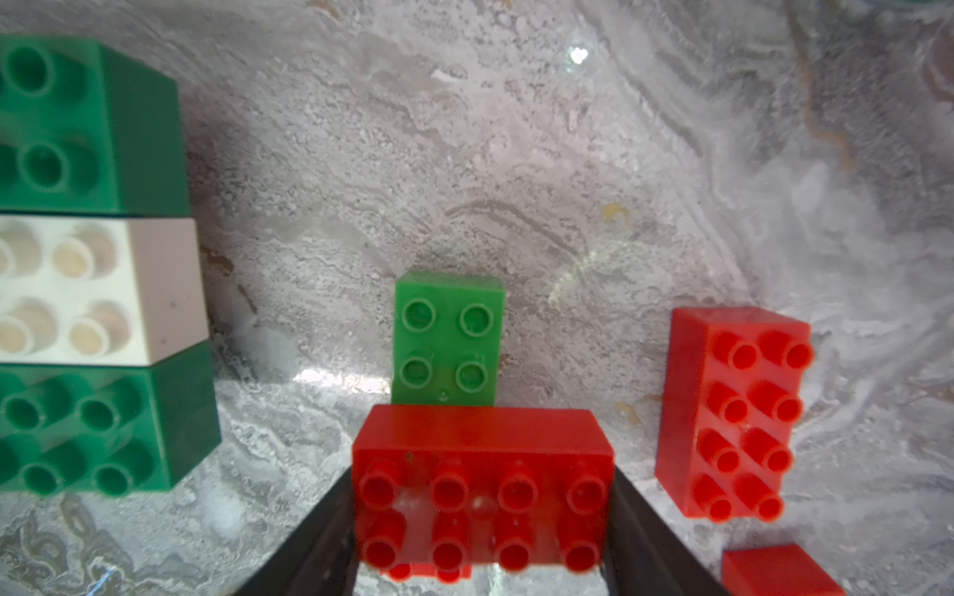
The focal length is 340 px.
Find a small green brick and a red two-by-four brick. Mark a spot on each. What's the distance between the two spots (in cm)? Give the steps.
Small green brick: at (114, 431), depth ≈ 7.6 cm
Red two-by-four brick: at (482, 485), depth ≈ 7.7 cm
Offset in the image plane ≈ 8.5 cm
Depth offset = 7.7 - 7.6 = 0.1 cm
Total distance = √(offset in the image plane² + depth offset²) = √(8.5² + 0.1²) = 8.5 cm
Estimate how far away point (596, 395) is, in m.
0.12
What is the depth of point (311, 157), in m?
0.11
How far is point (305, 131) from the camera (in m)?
0.10
